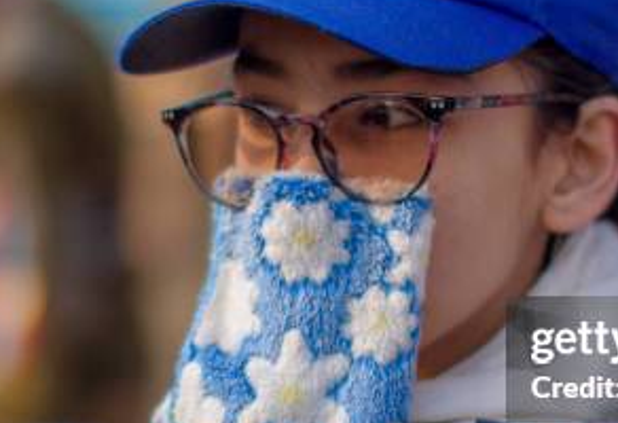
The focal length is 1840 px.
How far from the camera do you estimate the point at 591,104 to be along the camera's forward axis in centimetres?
166

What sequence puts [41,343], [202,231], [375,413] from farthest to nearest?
[202,231]
[41,343]
[375,413]

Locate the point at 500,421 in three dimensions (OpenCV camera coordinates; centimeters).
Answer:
(17, 18, 159)

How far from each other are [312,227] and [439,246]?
12 cm

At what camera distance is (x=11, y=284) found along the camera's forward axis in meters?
4.45

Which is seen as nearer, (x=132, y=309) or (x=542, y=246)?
(x=542, y=246)

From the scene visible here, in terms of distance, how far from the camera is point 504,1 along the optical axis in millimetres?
1553

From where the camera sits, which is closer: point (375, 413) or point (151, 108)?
point (375, 413)

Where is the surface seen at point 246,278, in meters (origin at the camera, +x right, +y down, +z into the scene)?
(-0.05, 0.06, 1.60)

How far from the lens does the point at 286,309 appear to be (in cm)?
156

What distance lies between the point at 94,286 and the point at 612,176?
2.85 meters

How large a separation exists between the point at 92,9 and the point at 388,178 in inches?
379

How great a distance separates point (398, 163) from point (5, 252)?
295cm

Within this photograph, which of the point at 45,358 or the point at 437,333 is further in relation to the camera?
the point at 45,358

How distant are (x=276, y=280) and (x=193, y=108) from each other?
200 millimetres

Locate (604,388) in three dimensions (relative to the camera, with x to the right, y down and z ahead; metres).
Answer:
(0.26, 0.16, 1.61)

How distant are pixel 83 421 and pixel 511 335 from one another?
291 centimetres

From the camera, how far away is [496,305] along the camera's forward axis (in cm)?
165

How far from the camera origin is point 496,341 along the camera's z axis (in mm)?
1638

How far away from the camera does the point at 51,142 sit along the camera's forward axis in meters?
4.40

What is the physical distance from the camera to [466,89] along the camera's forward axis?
1.59 m

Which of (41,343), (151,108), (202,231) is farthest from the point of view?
(151,108)

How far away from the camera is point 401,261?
155 cm
